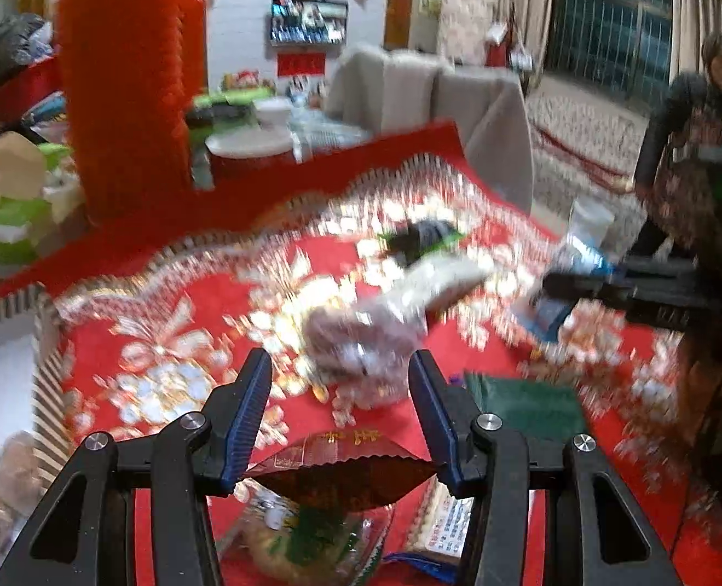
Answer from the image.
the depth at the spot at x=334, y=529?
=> 12 centimetres.
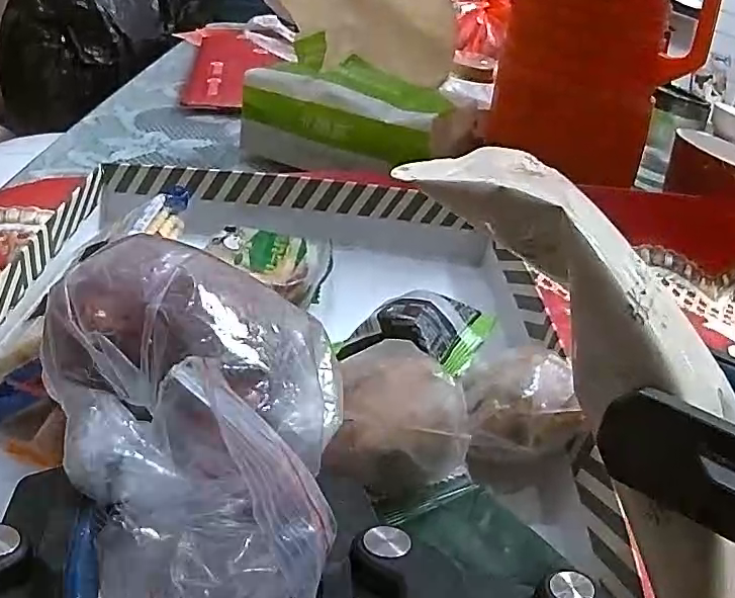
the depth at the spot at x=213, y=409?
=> 8 centimetres.
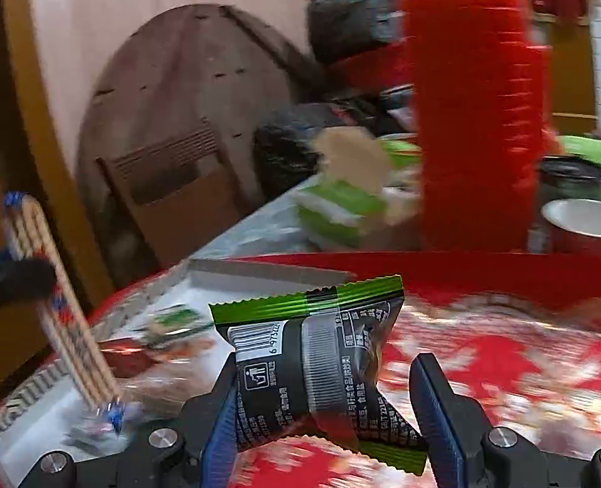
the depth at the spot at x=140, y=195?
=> 88 centimetres.
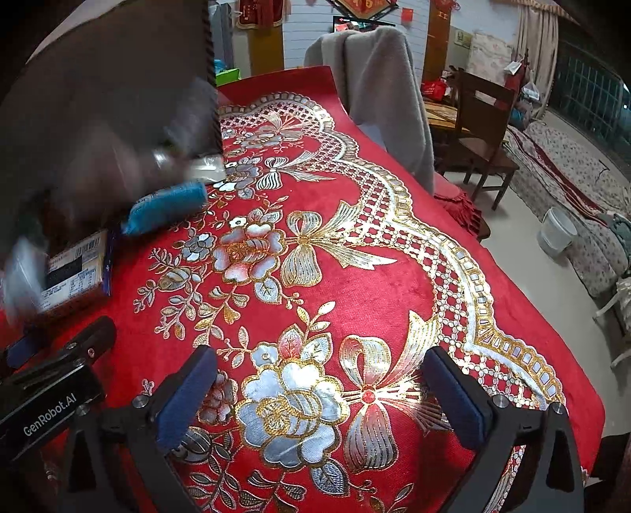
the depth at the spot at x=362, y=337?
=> 12 centimetres.
